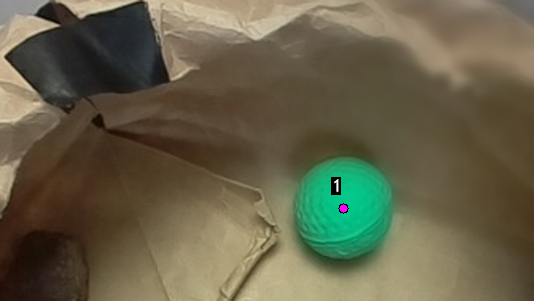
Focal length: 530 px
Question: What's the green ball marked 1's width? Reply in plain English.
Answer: It measures about 0.037 metres.

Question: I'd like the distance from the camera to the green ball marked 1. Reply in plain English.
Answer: 0.201 metres or so.

